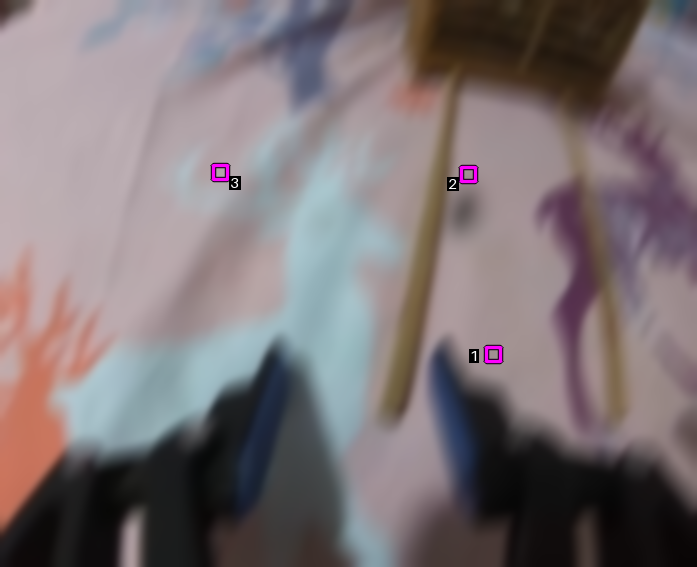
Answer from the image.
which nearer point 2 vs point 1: point 1
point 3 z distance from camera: 16.8cm
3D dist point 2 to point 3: 11.4cm
